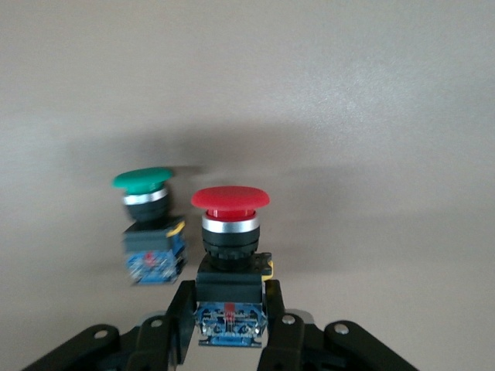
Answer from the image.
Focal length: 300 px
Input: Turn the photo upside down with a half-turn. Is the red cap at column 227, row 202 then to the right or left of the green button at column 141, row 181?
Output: Left.
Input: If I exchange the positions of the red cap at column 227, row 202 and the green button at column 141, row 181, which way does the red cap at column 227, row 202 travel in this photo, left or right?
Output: Left.
